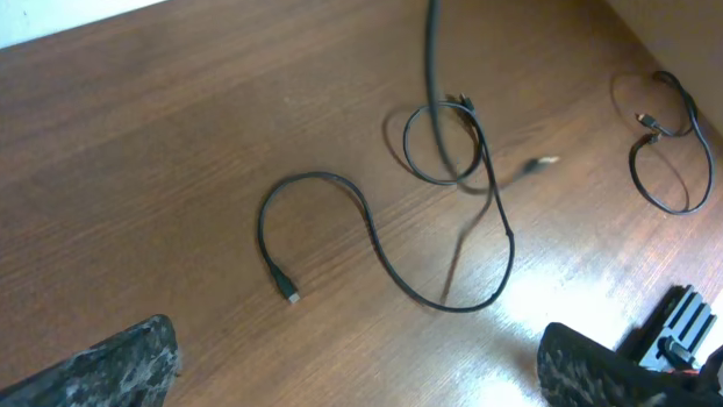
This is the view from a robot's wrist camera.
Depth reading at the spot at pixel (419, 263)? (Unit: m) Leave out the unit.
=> 0.472
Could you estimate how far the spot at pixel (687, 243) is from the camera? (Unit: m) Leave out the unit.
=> 0.615
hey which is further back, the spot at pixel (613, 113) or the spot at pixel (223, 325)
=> spot at pixel (613, 113)
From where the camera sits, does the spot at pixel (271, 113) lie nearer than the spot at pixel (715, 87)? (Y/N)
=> Y.
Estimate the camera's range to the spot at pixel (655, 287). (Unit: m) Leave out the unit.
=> 0.566
